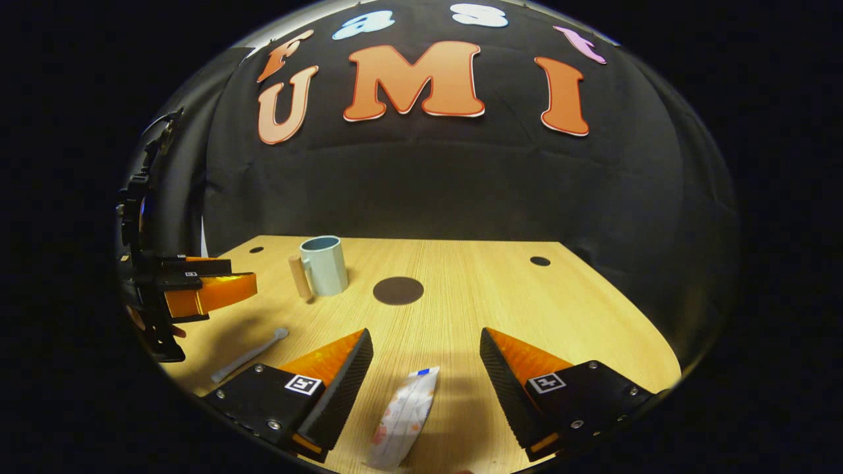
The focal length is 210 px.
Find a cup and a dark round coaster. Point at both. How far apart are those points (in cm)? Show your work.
Cup: pixel (317, 267), depth ≈ 30.5 cm
Dark round coaster: pixel (399, 290), depth ≈ 35.3 cm
Gap in the image plane ≈ 13.6 cm
Depth gap = 35.3 - 30.5 = 4.8 cm
Straight-line distance = √(gap in the image plane² + depth gap²) = √(13.6² + 4.8²) = 14.4 cm
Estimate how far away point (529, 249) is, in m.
0.50
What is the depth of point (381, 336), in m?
0.25
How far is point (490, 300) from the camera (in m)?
0.32
